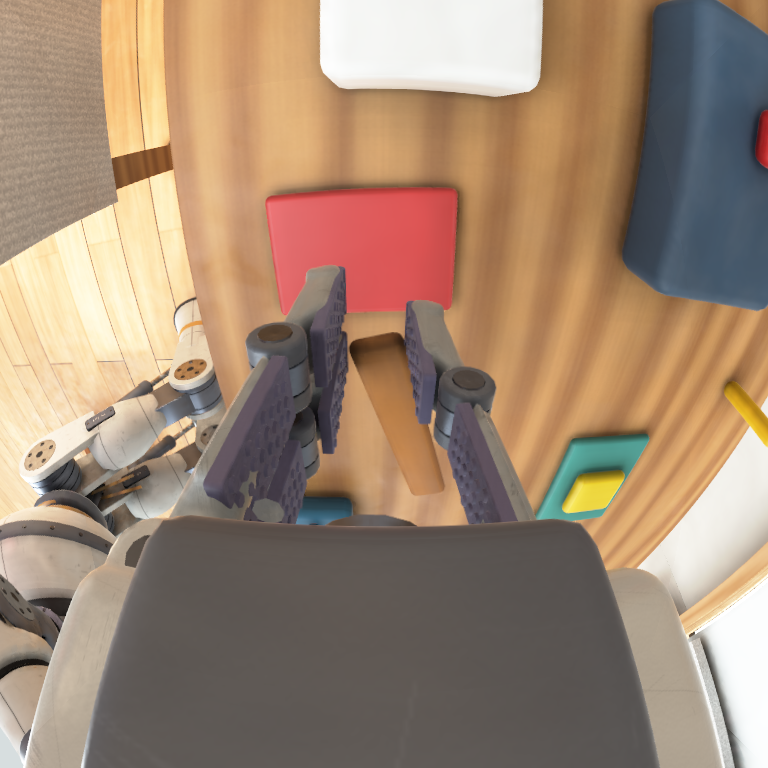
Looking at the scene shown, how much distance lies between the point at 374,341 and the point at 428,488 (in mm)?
118

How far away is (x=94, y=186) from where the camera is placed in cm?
43.7

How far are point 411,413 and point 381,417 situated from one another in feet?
0.046

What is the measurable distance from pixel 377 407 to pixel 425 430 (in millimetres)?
29

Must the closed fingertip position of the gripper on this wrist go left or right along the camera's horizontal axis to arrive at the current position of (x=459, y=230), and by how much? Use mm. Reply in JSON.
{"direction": "right", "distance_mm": 46}

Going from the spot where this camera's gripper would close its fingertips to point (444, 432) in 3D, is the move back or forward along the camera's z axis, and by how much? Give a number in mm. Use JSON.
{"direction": "back", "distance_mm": 29}

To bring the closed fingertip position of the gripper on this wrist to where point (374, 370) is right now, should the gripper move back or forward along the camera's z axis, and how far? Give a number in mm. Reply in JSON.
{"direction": "forward", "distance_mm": 24}

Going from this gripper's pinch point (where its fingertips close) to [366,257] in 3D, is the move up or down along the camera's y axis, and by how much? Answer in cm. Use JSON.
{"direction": "up", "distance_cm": 5.8}

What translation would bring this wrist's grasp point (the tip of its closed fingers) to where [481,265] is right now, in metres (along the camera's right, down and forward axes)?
(0.061, -0.058, 0.091)

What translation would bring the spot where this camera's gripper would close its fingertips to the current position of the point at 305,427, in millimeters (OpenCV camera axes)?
(-18, 25, -29)

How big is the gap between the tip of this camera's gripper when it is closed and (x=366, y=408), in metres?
0.161

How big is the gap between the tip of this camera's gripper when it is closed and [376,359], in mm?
19

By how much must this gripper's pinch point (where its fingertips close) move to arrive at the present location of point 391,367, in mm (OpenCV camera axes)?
(6, 6, 22)

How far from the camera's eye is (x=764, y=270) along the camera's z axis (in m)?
0.157

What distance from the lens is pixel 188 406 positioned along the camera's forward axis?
0.662 m

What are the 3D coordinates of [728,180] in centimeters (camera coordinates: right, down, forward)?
(18.0, -10.6, 12.9)

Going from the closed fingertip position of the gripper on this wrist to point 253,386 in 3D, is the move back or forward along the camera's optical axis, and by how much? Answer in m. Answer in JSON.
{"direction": "back", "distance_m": 0.056}

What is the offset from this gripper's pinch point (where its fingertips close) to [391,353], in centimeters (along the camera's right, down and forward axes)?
(0.6, 0.1, 1.7)

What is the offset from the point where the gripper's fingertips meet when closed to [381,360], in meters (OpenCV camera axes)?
(0.002, 0.004, 0.020)

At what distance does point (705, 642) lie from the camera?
94.8 centimetres
